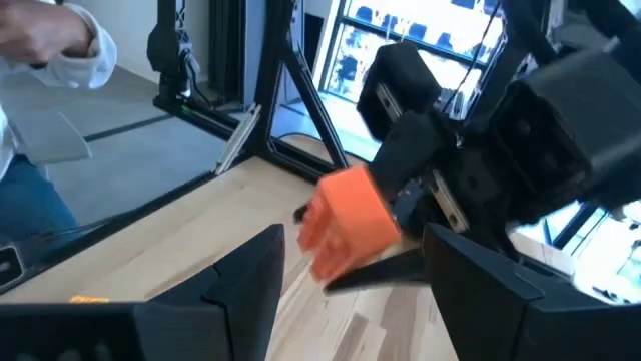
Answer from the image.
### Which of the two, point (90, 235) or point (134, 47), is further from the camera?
point (134, 47)

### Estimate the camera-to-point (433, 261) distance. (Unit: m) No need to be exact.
0.10m

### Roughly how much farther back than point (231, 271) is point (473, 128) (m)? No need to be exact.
0.10m

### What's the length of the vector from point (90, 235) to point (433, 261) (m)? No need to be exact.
0.45m

